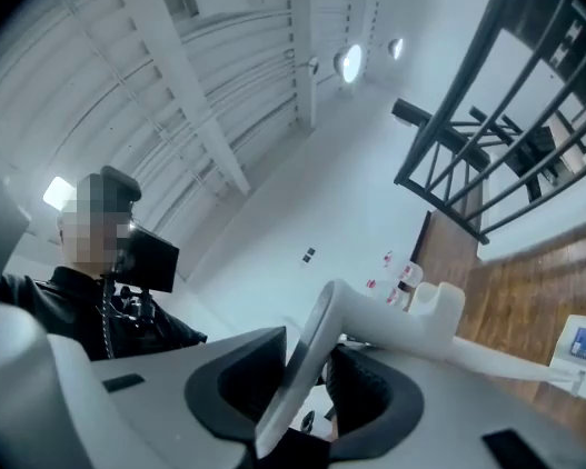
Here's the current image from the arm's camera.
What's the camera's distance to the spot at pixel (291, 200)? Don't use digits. Two hundred fifty-one centimetres.
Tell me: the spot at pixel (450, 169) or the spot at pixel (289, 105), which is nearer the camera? The spot at pixel (450, 169).
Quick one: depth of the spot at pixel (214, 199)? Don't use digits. Two hundred forty-six centimetres.
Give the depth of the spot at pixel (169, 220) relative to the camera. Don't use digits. One hundred ninety-two centimetres.
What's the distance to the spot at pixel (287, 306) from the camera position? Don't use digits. Two hundred six centimetres.
